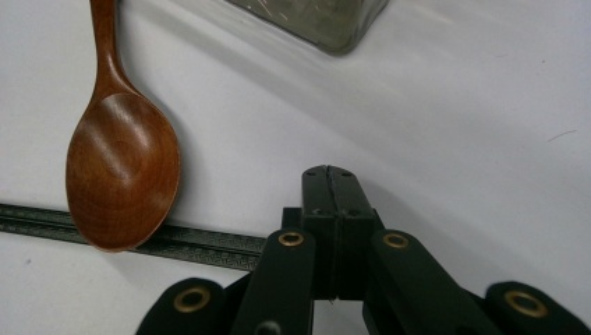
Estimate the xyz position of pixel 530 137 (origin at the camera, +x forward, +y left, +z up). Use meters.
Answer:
(0.117, -0.092, 0.012)

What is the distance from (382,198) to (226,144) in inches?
2.56

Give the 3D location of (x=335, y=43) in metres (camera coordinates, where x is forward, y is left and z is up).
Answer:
(0.131, -0.017, 0.053)

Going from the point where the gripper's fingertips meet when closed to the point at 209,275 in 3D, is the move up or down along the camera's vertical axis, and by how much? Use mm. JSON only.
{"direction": "down", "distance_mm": 32}

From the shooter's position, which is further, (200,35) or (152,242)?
(200,35)

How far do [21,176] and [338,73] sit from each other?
139 mm

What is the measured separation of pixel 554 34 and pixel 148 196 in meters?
0.183

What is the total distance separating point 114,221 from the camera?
0.107 m

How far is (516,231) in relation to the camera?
106mm

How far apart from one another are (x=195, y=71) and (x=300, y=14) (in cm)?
5.2

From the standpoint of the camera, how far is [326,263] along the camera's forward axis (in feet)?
0.243

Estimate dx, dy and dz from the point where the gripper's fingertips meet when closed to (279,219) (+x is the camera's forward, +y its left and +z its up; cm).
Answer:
(0.0, 1.5, -1.3)

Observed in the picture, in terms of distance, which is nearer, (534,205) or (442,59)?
(534,205)

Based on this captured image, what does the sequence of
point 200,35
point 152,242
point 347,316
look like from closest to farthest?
point 347,316 → point 152,242 → point 200,35

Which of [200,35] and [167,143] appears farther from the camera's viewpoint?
[200,35]

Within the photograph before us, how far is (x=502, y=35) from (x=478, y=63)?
0.064 feet

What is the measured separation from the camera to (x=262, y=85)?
0.431ft

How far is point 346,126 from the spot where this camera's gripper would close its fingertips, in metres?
0.028

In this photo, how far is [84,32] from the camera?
0.484 feet

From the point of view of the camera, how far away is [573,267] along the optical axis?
101 mm

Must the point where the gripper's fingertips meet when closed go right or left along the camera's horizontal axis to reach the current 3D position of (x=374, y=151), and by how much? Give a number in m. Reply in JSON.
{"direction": "right", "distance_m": 0.022}

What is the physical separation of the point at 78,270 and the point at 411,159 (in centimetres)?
13.1

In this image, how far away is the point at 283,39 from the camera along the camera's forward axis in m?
0.139

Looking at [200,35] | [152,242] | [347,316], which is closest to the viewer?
[347,316]

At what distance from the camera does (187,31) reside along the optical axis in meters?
0.144

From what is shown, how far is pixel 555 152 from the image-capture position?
4.51 inches

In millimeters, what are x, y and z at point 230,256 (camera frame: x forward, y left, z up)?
(111, 24, -33)
